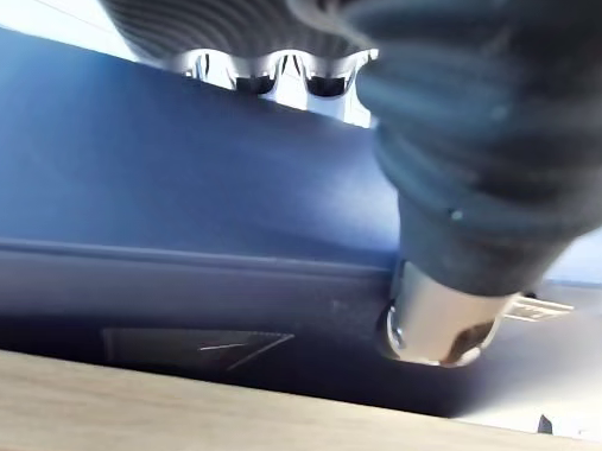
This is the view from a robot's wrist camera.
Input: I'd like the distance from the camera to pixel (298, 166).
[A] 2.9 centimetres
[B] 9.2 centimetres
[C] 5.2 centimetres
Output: B
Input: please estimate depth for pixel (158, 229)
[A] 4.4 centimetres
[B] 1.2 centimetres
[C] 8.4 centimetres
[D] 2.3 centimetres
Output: C
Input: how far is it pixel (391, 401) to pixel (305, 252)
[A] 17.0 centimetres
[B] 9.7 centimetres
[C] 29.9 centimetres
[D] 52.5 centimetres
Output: B
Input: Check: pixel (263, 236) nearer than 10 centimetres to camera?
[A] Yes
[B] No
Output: A
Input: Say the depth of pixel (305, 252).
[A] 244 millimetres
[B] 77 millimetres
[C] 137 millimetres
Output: B
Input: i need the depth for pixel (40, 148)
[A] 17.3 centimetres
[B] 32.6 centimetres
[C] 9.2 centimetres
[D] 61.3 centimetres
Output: C
